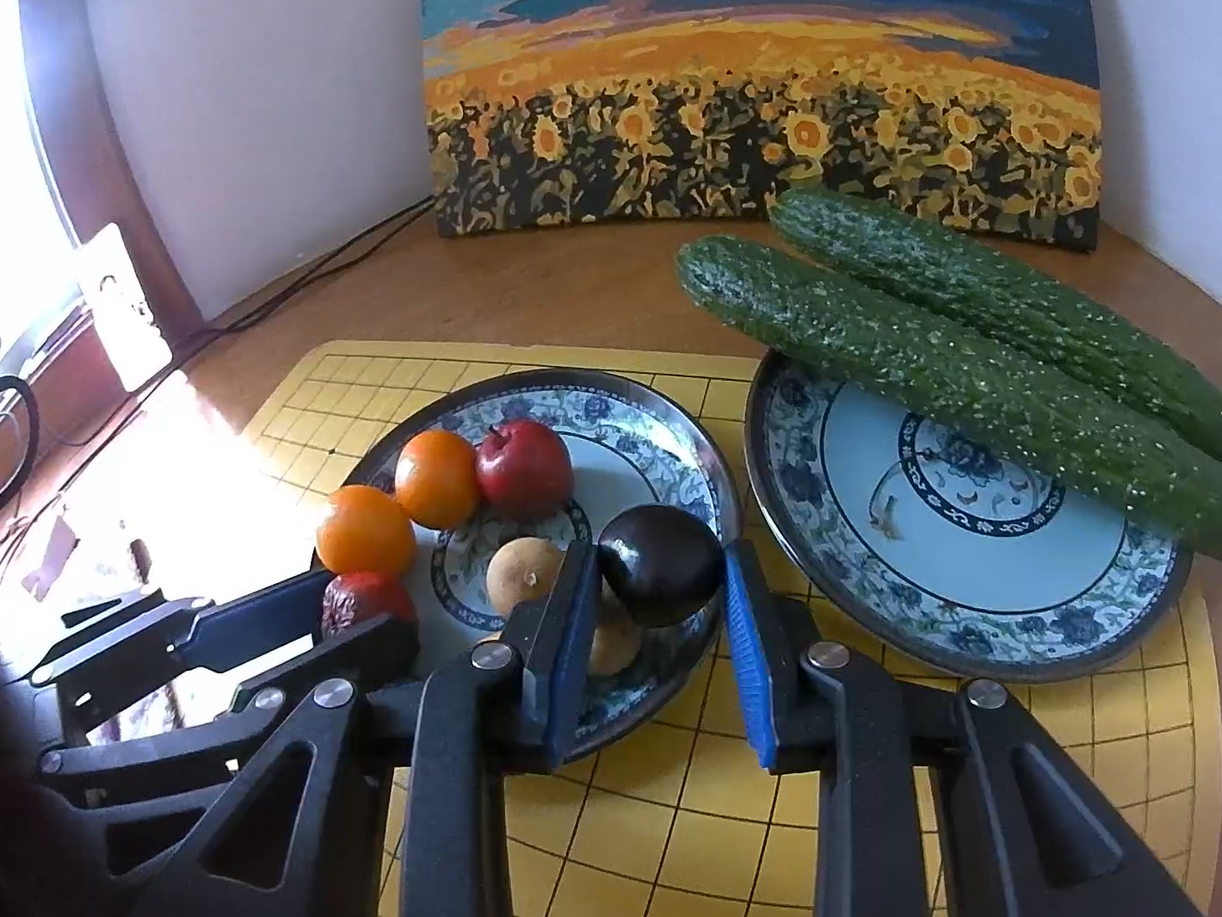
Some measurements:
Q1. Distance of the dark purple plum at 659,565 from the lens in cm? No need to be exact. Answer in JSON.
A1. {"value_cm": 11}

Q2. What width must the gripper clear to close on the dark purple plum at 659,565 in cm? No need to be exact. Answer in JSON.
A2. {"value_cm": 3}

